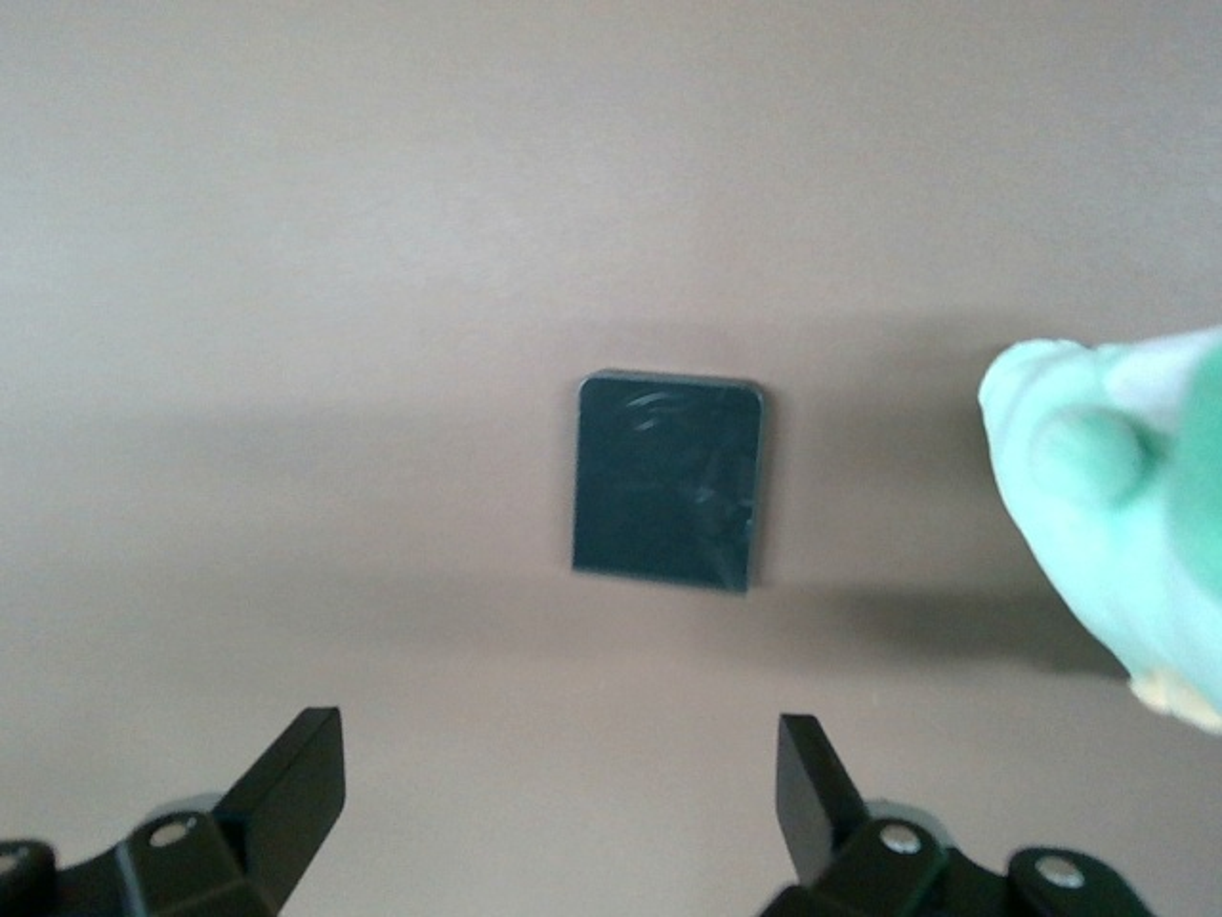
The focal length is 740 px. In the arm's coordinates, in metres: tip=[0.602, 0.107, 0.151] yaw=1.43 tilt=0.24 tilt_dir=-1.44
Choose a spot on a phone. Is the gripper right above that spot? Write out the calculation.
Phone: pixel (669, 478)
Where the gripper would land: (667, 545)
Gap right in the picture ≈ 0.000 m
Gap up in the picture ≈ 0.028 m
Picture right, in the arm's axes = (cos(yaw), sin(yaw)) = (cos(1.43), sin(1.43)) = (0.140, 0.990)
Picture up, in the arm's axes = (-sin(yaw), cos(yaw)) = (-0.990, 0.140)
Move = gap right × picture right + gap up × picture up = 0.000 × (0.140, 0.990) + 0.028 × (-0.990, 0.140) = (-0.028, 0.004) m
New position = tip + move = (0.602, 0.107) + (-0.028, 0.004) = (0.574, 0.111) m
Length of the move = √((-0.028)² + 0.004²) = 0.028 m
Lined up (within 0.02 m)? 0.028 ≥ 0.02, so no
